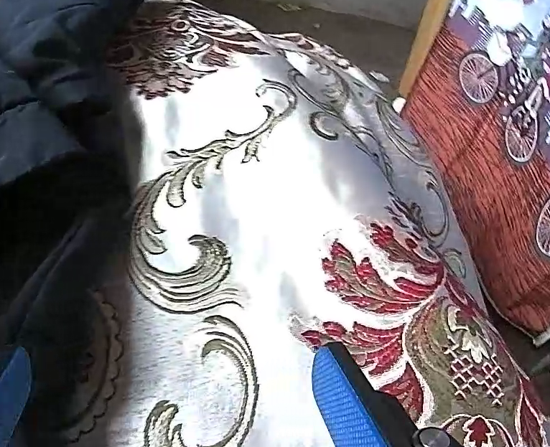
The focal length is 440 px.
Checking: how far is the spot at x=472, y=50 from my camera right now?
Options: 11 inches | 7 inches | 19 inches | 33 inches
33 inches
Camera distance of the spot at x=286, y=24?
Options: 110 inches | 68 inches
68 inches
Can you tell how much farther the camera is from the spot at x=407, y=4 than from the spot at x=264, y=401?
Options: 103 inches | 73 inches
73 inches
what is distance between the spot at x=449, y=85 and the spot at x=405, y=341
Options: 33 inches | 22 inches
33 inches
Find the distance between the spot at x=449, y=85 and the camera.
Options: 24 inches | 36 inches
36 inches
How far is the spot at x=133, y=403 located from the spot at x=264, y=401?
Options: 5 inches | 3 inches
3 inches
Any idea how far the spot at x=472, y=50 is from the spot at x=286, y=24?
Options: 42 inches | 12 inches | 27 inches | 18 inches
42 inches
